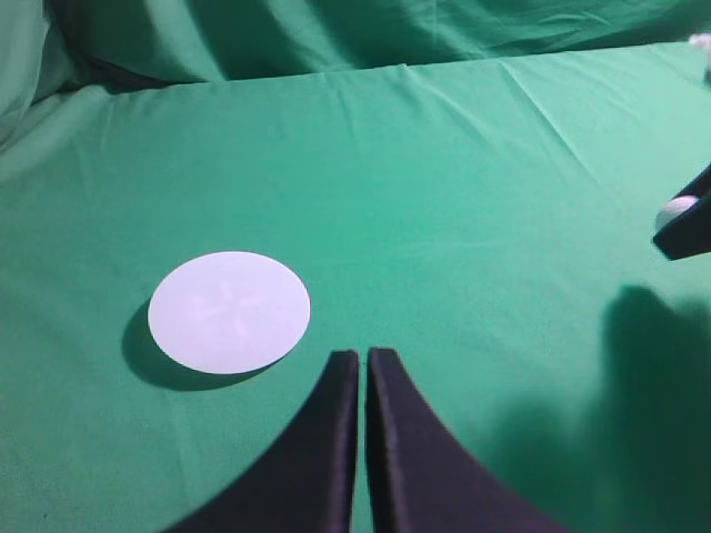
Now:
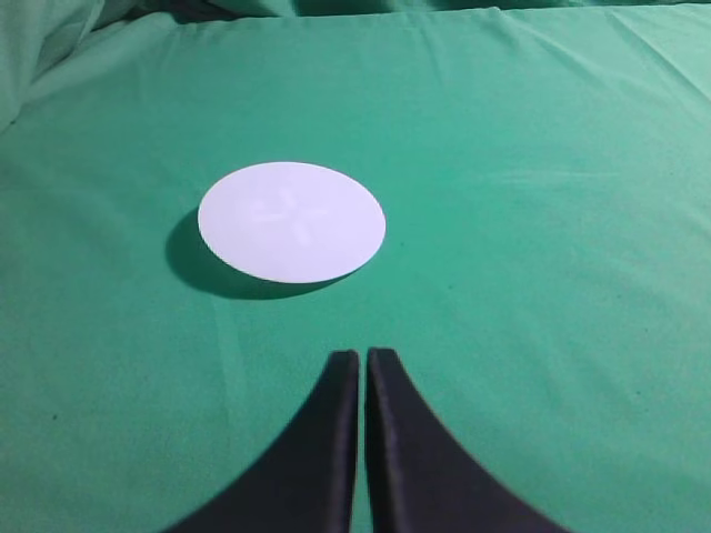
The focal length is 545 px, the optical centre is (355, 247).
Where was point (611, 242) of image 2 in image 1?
[490, 309]
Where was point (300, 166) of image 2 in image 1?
[234, 254]
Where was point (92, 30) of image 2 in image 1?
[29, 107]
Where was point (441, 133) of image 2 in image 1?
[356, 208]
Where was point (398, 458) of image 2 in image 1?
on the gripper
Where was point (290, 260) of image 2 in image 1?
[230, 351]
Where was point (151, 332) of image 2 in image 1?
[117, 430]
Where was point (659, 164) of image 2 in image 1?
[532, 230]
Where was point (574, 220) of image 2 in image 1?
[462, 290]
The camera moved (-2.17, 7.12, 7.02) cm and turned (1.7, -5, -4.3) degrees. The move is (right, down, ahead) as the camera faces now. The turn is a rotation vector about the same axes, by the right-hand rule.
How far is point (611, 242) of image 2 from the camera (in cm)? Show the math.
Match in image 1: (490, 309)
Lens distortion: small
Without the rotation = (490, 309) rotated by (-1.7, 5, 4.3) degrees = (537, 339)
Shift in y = 339 − 242 = 97 px
Pixels from centre = 339 − 247 = 92 px
Depth = (focal length × move down − pixels from centre × move ahead) ÷ shift = (545 × 7.12 − 92 × 7.02) ÷ 97 = (3880.4 − 645.84) ÷ 97 = 3234.56 ÷ 97 = 33.3 cm
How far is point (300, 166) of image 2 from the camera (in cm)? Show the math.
Match in image 1: (234, 254)
Lens distortion: small
Without the rotation = (234, 254) rotated by (-1.7, 5, 4.3) degrees = (282, 263)
Shift in y = 263 − 166 = 97 px
Pixels from centre = 263 − 247 = 16 px
Depth = (focal length × move down − pixels from centre × move ahead) ÷ shift = (545 × 7.12 − 16 × 7.02) ÷ 97 = (3880.4 − 112.32) ÷ 97 = 3768.08 ÷ 97 = 38.8 cm
